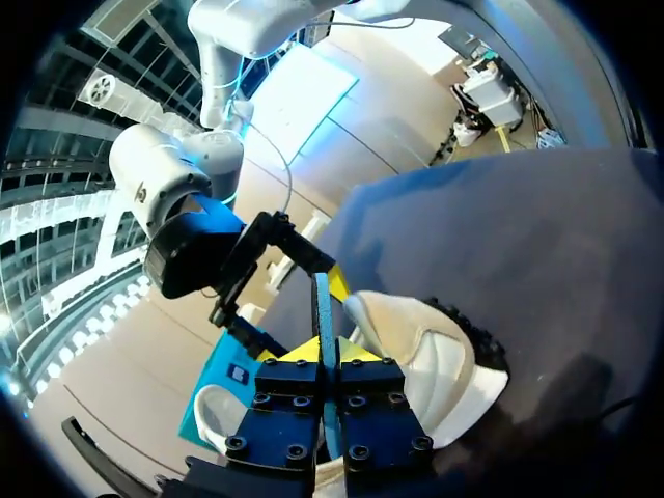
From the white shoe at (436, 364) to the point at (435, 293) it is 153 mm.
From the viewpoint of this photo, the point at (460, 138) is 1741 mm away.
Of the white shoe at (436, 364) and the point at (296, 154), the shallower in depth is the white shoe at (436, 364).
